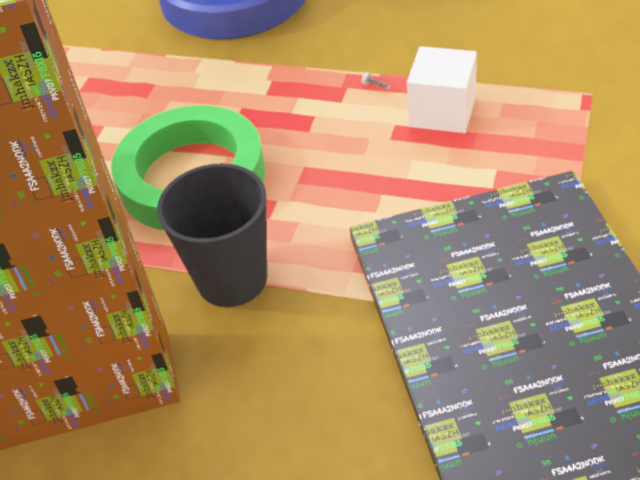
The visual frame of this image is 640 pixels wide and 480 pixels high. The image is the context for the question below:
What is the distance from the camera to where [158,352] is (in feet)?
1.802

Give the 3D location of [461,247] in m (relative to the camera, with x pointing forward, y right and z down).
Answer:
(0.633, 0.093, 0.005)

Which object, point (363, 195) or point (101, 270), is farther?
point (363, 195)

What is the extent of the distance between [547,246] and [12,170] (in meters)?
0.347

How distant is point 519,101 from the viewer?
742 millimetres

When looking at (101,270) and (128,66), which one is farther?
(128,66)

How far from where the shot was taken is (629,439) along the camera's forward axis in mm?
527

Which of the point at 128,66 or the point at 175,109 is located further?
the point at 128,66

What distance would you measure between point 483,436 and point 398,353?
2.93 inches

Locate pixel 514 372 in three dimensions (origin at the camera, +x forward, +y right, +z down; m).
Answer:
(0.564, 0.114, 0.078)

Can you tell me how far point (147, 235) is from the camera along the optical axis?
68.6cm

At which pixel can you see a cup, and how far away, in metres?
(217, 214), 0.640 metres

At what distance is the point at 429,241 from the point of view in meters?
0.639

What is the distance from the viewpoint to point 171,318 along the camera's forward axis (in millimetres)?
634

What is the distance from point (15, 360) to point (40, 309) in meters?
0.043

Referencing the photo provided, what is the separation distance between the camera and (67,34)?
2.851ft

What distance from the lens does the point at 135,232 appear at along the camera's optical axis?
69.0 cm

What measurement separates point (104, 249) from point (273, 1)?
0.404m
